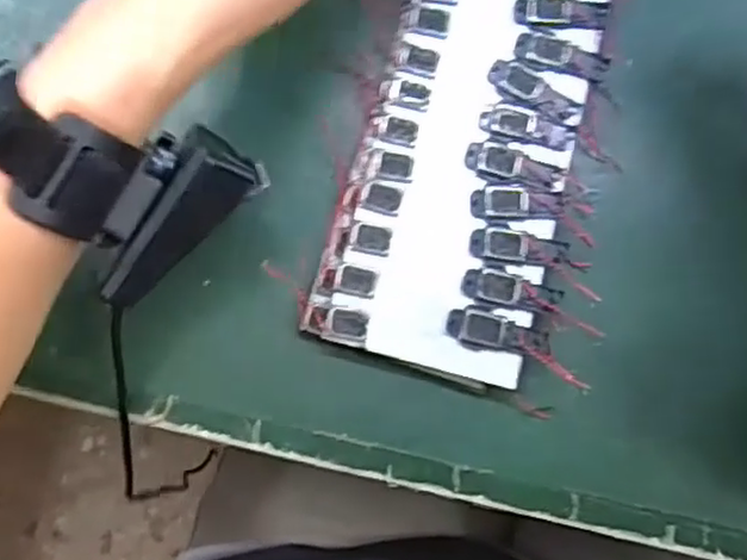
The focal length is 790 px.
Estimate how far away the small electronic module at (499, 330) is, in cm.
32.1
